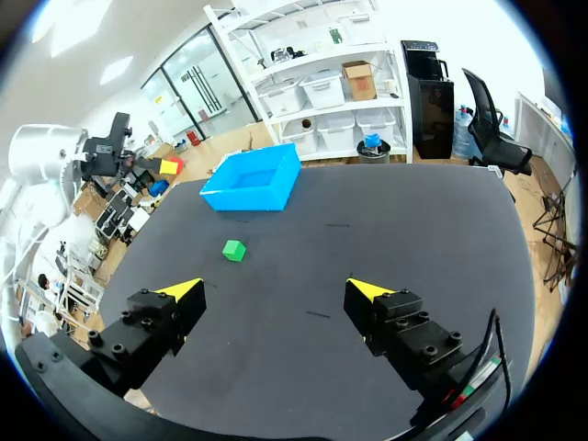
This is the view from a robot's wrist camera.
width of the green cube in scene = 4 cm.
